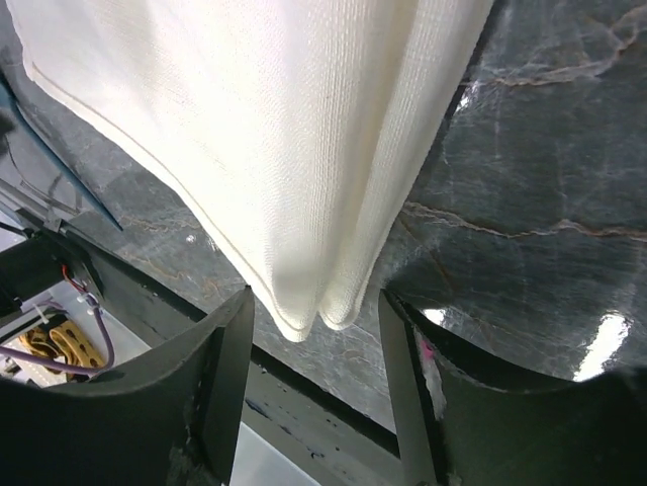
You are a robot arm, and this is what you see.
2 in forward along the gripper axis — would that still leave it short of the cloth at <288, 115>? No.
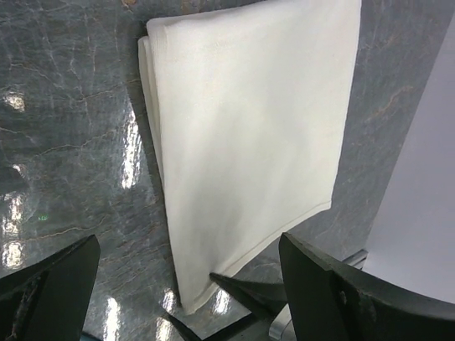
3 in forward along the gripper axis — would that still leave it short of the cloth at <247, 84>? Yes.
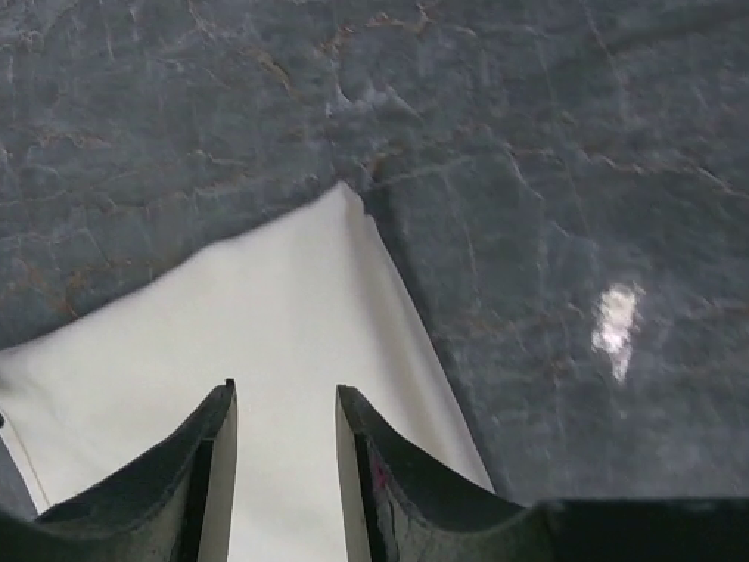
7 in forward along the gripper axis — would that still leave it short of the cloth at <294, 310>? No.
